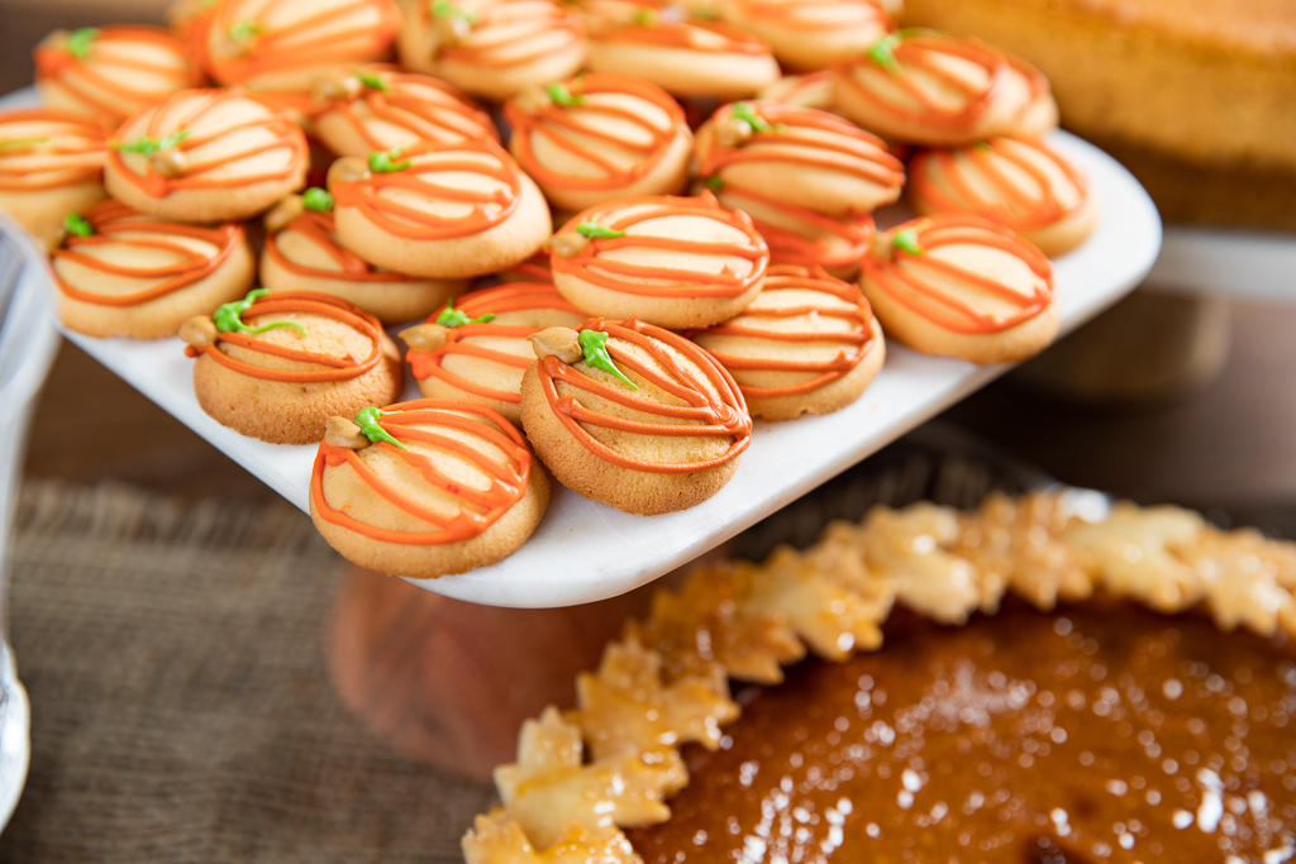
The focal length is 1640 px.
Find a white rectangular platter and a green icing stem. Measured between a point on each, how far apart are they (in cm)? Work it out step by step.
White rectangular platter: pixel (767, 468), depth ≈ 35.0 cm
Green icing stem: pixel (237, 311), depth ≈ 36.3 cm
Offset across the image ≈ 12.1 cm
Depth offset = 36.3 - 35.0 = 1.3 cm
Total distance = √(offset across the image² + depth offset²) = √(12.1² + 1.3²) = 12.2 cm
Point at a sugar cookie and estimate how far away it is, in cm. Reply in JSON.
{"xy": [427, 487], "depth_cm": 32.8}
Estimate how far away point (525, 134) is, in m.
0.405
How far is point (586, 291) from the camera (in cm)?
35.9
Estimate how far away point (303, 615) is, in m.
0.469
